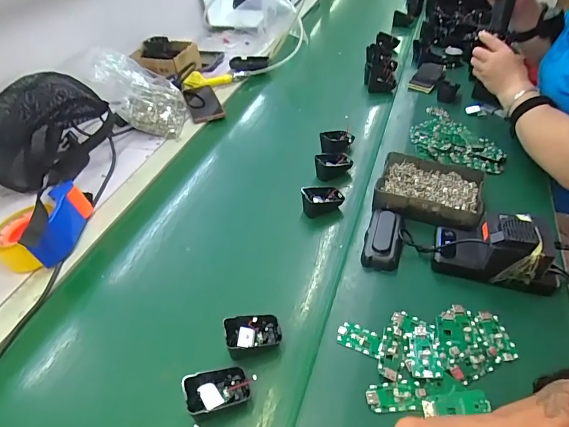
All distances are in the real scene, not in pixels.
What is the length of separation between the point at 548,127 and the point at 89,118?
2.892ft

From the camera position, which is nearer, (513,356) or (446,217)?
(513,356)

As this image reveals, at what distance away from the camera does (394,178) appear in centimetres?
67.2

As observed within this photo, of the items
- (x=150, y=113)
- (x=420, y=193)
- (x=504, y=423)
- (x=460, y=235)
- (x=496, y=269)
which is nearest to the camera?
(x=504, y=423)

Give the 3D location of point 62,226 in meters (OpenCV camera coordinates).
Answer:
(-0.351, 0.021, 0.621)

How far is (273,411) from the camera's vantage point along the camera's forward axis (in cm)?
43.1

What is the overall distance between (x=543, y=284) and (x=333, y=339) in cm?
28.9

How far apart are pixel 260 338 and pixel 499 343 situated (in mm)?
289

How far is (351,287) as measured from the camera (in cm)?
53.3

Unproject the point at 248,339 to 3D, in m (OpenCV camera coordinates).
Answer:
(-0.044, 0.154, 0.476)

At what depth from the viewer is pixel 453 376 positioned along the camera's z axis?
438 millimetres

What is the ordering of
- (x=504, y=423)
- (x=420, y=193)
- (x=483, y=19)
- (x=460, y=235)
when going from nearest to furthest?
(x=504, y=423) < (x=460, y=235) < (x=420, y=193) < (x=483, y=19)

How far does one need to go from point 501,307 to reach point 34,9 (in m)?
1.57

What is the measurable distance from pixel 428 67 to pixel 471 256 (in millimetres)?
646

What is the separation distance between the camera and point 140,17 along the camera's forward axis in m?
1.32

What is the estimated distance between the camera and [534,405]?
28.2 cm

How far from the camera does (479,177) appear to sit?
0.68m

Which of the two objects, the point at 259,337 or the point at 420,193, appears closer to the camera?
the point at 259,337

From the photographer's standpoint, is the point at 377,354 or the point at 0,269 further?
the point at 0,269

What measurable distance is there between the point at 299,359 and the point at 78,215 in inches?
17.31

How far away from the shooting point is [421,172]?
0.68 m

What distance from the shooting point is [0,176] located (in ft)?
2.38

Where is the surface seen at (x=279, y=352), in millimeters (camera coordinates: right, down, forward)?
(-7, 169, 476)
